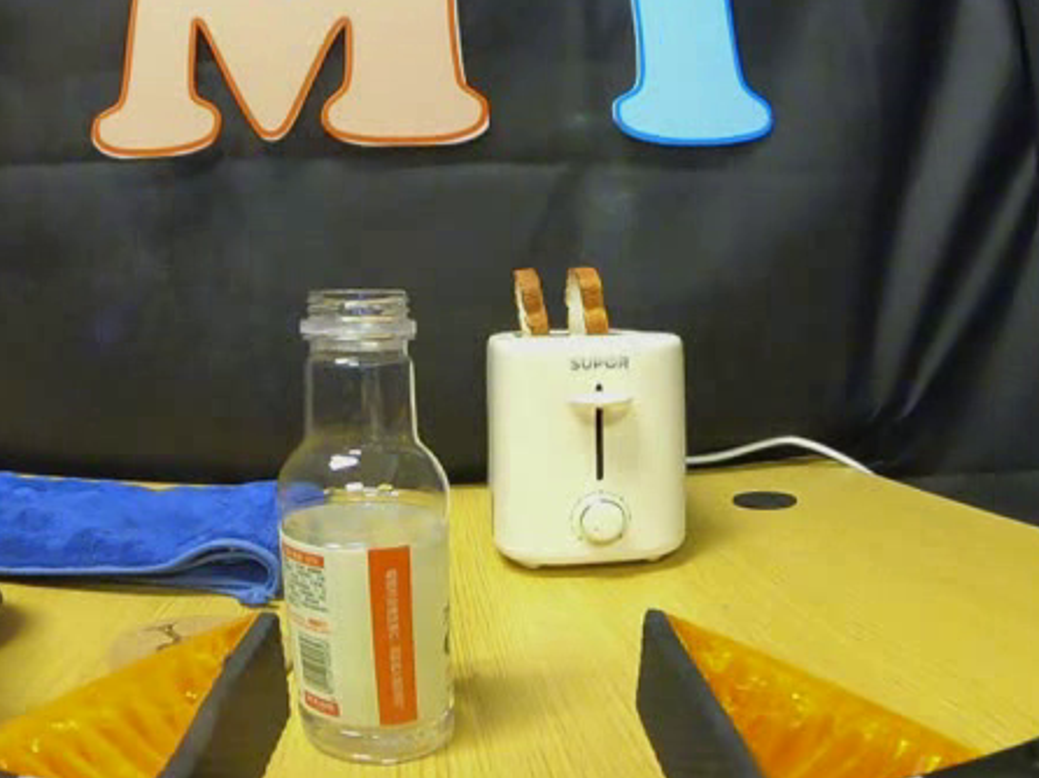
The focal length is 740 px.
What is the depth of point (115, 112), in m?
0.673
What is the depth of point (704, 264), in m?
0.725
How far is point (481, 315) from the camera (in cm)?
72.7
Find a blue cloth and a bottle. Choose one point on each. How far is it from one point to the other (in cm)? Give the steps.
Blue cloth: pixel (73, 527), depth ≈ 46.1 cm
Bottle: pixel (364, 492), depth ≈ 25.5 cm
Difference across the image ≈ 27.5 cm
Depth difference = 46.1 - 25.5 = 20.6 cm
Total distance = sqrt(difference across the image^2 + depth difference^2) = sqrt(27.5^2 + 20.6^2) = 34.4 cm
